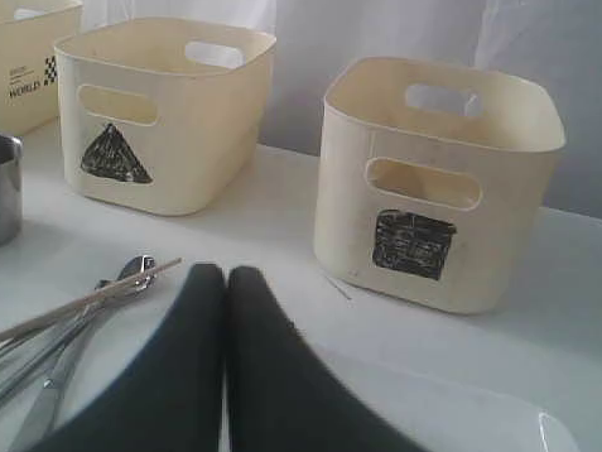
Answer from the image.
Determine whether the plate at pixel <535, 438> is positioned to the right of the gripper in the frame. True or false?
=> true
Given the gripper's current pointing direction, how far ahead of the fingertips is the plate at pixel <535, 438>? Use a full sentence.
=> The approach depth from the fingertips to the plate at pixel <535, 438> is about 0.184 m.
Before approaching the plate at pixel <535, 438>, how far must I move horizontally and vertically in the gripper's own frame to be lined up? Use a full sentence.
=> Aligning the claw with the plate at pixel <535, 438> in the gripper frame takes 0.187 m to the right and 0.223 m down.
